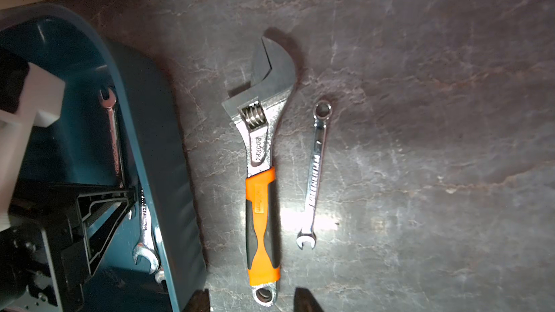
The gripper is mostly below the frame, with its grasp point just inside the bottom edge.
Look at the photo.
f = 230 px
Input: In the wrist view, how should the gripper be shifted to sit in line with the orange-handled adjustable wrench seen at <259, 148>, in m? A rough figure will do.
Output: 0.01 right; 0.03 up
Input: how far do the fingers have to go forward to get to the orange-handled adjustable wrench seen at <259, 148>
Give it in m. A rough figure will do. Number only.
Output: 0.10
